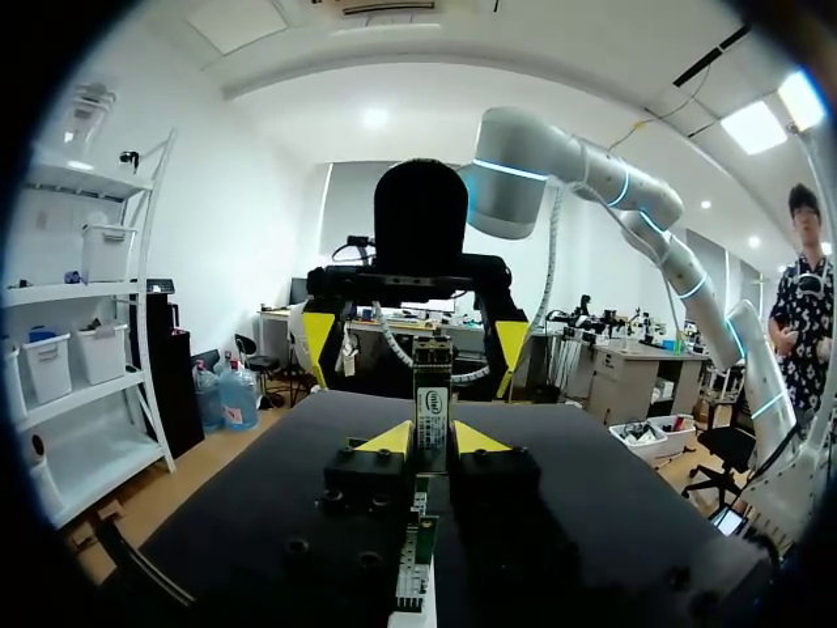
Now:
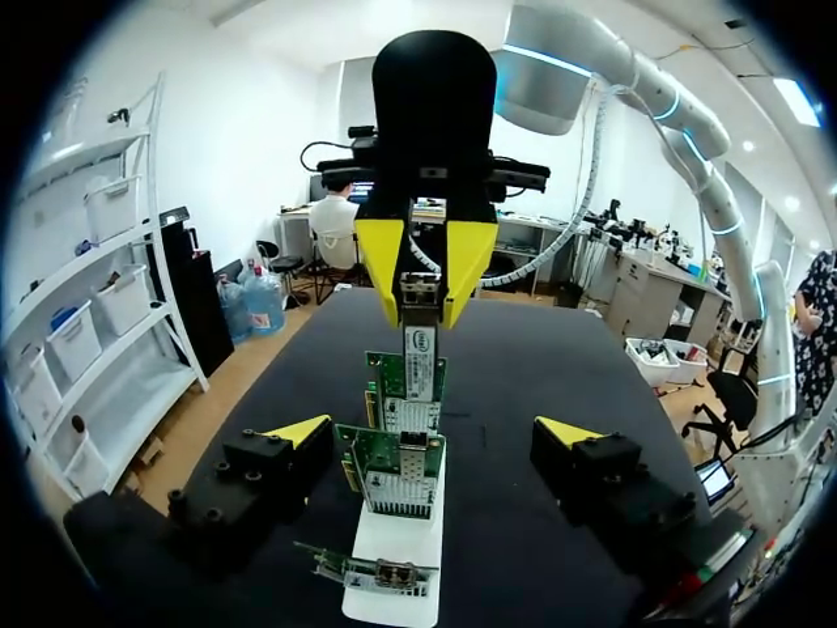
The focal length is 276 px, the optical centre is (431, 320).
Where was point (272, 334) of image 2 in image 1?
[244, 430]
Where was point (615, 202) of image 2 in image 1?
[585, 297]
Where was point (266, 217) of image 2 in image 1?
[246, 312]
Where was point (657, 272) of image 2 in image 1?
[632, 356]
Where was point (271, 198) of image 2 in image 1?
[253, 292]
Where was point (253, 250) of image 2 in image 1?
[230, 343]
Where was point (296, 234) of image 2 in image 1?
[274, 335]
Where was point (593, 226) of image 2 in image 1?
[565, 326]
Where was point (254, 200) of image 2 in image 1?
[236, 293]
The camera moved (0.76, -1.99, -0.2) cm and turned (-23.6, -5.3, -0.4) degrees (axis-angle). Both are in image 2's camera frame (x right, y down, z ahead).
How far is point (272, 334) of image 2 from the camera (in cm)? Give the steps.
Match in image 1: (244, 430)
Lens distortion: too large to triangulate
Depth ≈ 176.9 cm
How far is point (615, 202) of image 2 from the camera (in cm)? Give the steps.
Match in image 1: (585, 297)
Lens distortion: too large to triangulate
Depth ≈ 171.0 cm
